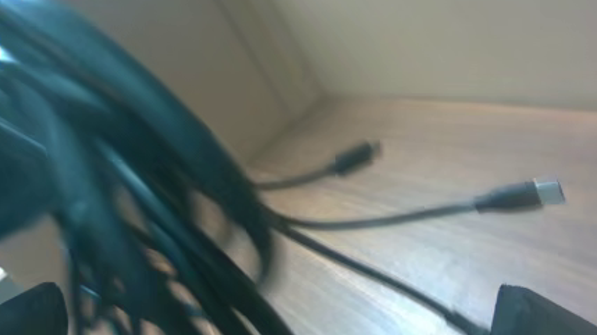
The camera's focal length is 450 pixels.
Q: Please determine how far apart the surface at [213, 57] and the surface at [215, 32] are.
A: The segment joining the surface at [213, 57] and the surface at [215, 32] has a length of 5.5 cm.
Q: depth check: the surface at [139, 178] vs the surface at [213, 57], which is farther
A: Of the surface at [139, 178] and the surface at [213, 57], the more distant from the viewpoint is the surface at [213, 57].
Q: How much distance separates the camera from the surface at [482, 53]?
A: The z-distance from the camera to the surface at [482, 53] is 68.5 cm.
